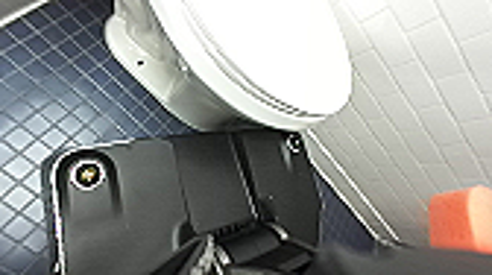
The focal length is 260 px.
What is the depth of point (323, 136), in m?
1.056
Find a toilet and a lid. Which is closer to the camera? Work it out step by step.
Toilet: pixel (238, 62), depth ~ 48.4 cm
Lid: pixel (276, 39), depth ~ 56.0 cm
Depths: 48.4 < 56.0
Answer: toilet
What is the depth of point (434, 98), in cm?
70.3
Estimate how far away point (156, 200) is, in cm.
53.6
